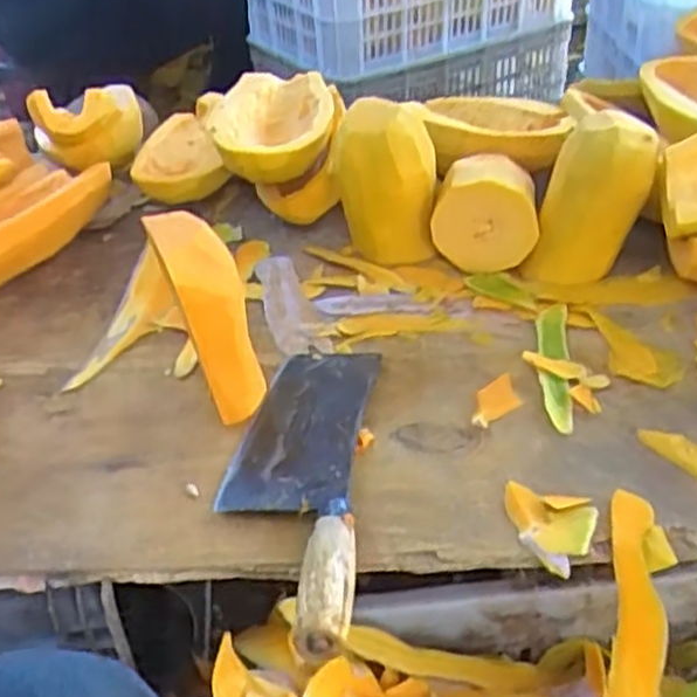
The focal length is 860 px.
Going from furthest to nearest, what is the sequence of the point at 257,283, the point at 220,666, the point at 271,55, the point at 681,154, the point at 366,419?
the point at 271,55
the point at 257,283
the point at 681,154
the point at 366,419
the point at 220,666

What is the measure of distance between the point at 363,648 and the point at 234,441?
0.514 ft

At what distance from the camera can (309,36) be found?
3.861ft

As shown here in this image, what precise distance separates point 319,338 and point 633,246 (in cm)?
26.8

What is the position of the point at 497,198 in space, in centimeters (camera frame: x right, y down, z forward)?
(11.5, -11.6, 66.3)

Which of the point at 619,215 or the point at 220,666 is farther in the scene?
the point at 619,215

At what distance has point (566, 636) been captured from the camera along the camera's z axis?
23.41 inches

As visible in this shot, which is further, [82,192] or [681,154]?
[82,192]

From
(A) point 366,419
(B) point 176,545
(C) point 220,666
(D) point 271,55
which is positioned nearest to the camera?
(C) point 220,666

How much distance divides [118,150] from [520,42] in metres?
0.639

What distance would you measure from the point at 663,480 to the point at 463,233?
26.5cm

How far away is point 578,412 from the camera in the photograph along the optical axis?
22.71 inches

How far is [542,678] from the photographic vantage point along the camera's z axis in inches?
23.09

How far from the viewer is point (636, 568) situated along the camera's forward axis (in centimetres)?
48.7

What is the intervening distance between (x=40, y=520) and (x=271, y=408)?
167mm

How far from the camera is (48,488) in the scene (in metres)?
0.562

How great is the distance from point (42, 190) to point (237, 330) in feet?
1.039

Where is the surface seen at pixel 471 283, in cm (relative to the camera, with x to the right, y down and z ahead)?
(9.9, -5.2, 69.0)

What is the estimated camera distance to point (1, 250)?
2.271ft

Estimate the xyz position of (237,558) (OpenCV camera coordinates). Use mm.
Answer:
(-65, 123, 505)

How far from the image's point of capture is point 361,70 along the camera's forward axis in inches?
46.64

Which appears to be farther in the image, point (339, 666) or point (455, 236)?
point (455, 236)

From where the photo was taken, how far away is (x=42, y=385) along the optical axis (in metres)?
0.645
